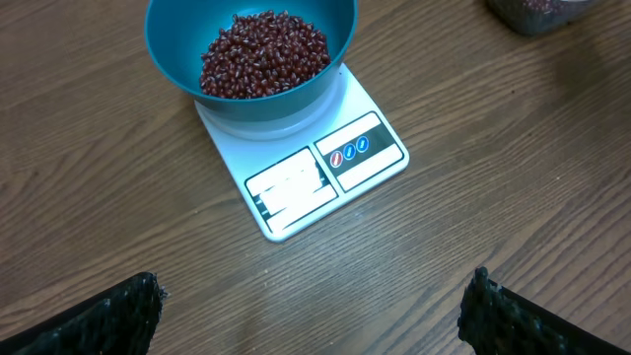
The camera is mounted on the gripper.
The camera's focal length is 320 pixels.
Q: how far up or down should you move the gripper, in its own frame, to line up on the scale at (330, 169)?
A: 49 millimeters down
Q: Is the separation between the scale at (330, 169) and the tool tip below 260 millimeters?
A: Yes
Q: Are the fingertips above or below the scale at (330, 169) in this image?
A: Below
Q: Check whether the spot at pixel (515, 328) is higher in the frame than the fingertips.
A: No
